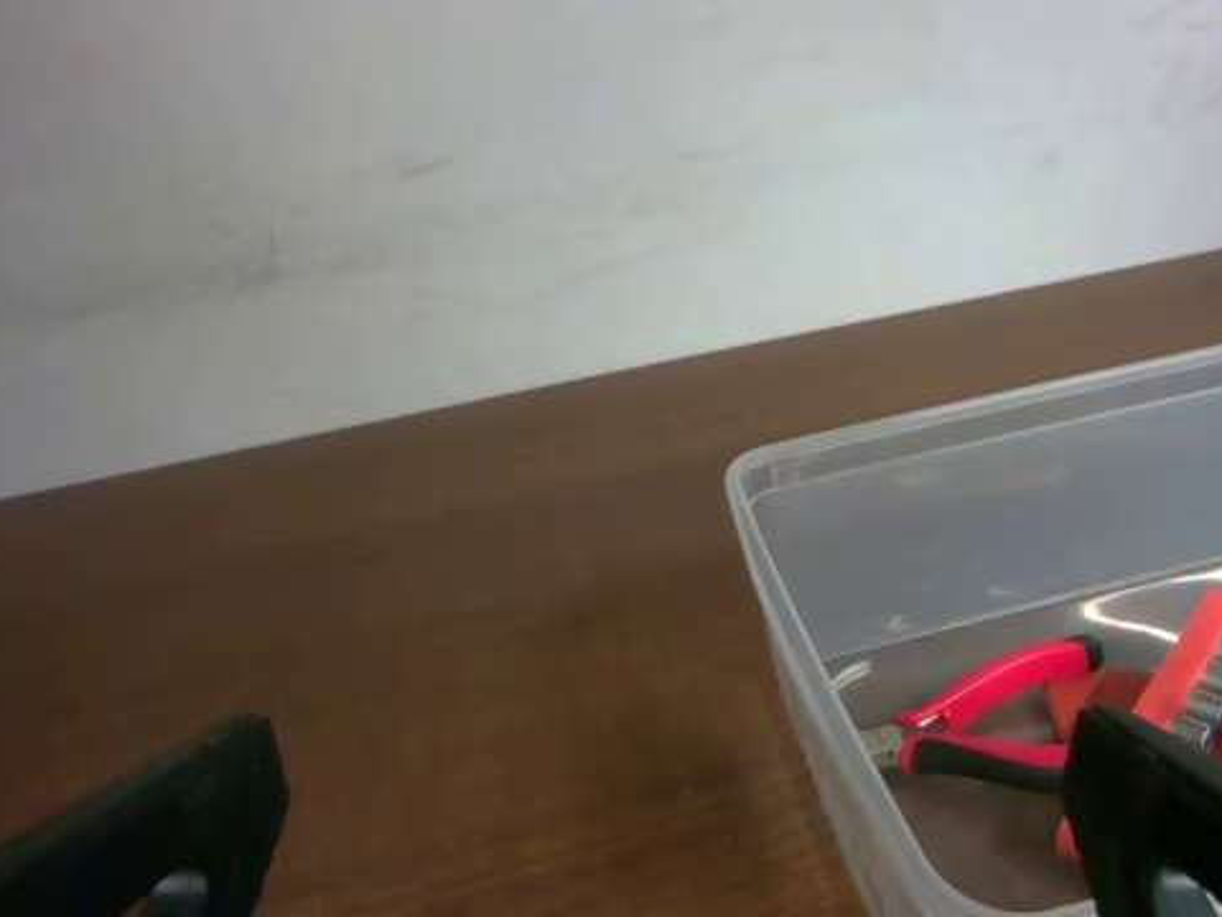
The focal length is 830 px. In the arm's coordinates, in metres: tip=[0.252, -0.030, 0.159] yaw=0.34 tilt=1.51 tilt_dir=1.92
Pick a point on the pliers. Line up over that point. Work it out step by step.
Pliers: at (922, 742)
Going straight down, the gripper lands: below the picture
Error right in the picture: about 0.061 m
Error up in the picture: about 0.126 m
Picture right, in the arm's axes = (cos(yaw), sin(yaw)) = (cos(0.34), sin(0.34)) = (0.943, 0.333)
Picture up, in the arm's axes = (-sin(yaw), cos(yaw)) = (-0.333, 0.943)
Move = error right * picture right + error up * picture up = 0.061 * (0.943, 0.333) + 0.126 * (-0.333, 0.943) = (0.016, 0.139) m
Goal = tip + move = (0.252, -0.030) + (0.016, 0.139) = (0.268, 0.109) m
Distance to move = sqrt(0.016^2 + 0.139^2) = 0.140 m
Lined up to begin with (within 0.02 m)? 0.140 >= 0.02, so no
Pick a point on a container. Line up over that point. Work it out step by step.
Container: at (978, 526)
Going straight down, the gripper lands: below the picture
Error right in the picture: about 0.100 m
Error up in the picture: about 0.200 m
Picture right, in the arm's axes = (cos(yaw), sin(yaw)) = (cos(0.34), sin(0.34)) = (0.943, 0.333)
Picture up, in the arm's axes = (-sin(yaw), cos(yaw)) = (-0.333, 0.943)
Move = error right * picture right + error up * picture up = 0.100 * (0.943, 0.333) + 0.200 * (-0.333, 0.943) = (0.028, 0.222) m
Goal = tip + move = (0.252, -0.030) + (0.028, 0.222) = (0.280, 0.192) m
Distance to move = sqrt(0.028^2 + 0.222^2) = 0.224 m
Lined up to begin with (within 0.02 m)? 0.224 >= 0.02, so no
